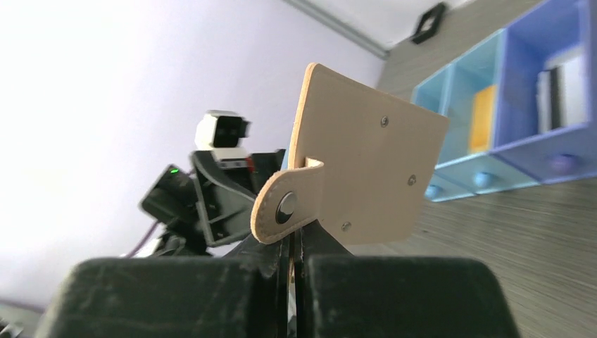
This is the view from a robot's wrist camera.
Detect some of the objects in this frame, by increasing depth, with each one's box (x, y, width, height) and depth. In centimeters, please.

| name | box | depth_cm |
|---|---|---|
| purple storage bin | [491, 0, 106, 184] | 30.4 |
| black plastic object | [191, 151, 65, 96] | 30.4 |
| light blue storage bin | [436, 30, 102, 164] | 32.3 |
| black plastic object | [213, 115, 37, 33] | 37.8 |
| orange box | [469, 84, 27, 70] | 38.6 |
| black plastic object | [140, 165, 63, 77] | 38.6 |
| black plastic object | [410, 2, 38, 42] | 66.3 |

